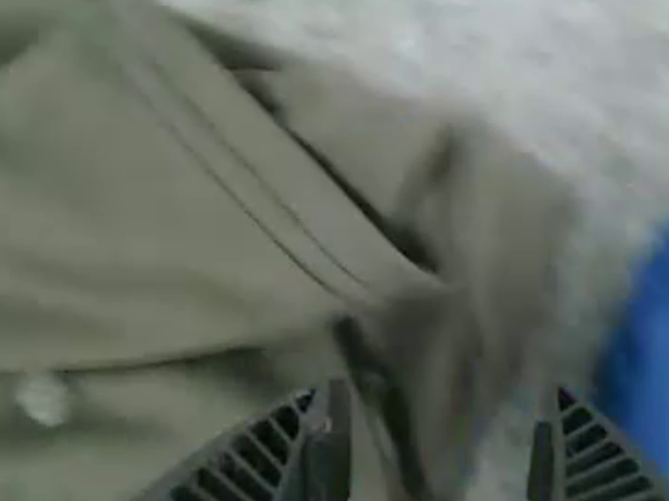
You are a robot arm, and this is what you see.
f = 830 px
Q: Figure out whether point x=239, y=454 or point x=210, y=81 is nearer the camera.
A: point x=239, y=454
Q: Looking at this photo, what's the depth of point x=370, y=21? Report lengths in centimeters. A rough figure will do. Just the number.
A: 25
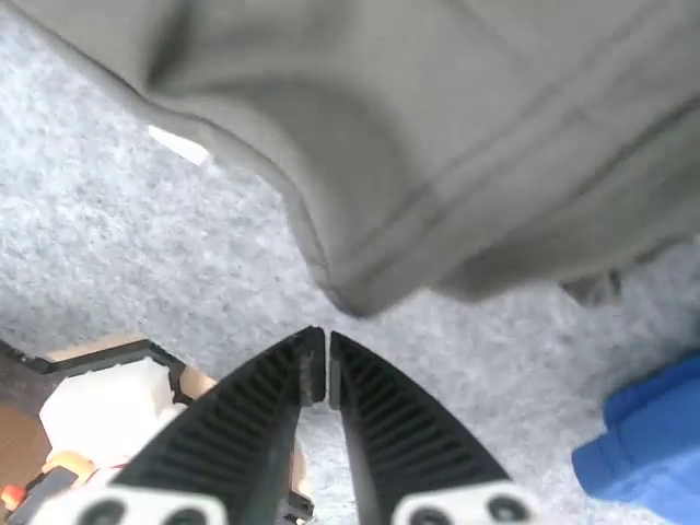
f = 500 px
Q: Figure out whether point x=660, y=265 or point x=363, y=397 is nearer the camera.
A: point x=363, y=397
Q: Looking at this photo, what's the depth of point x=88, y=354? Report lengths in centimeters. A rough figure will do. Just the number.
A: 20
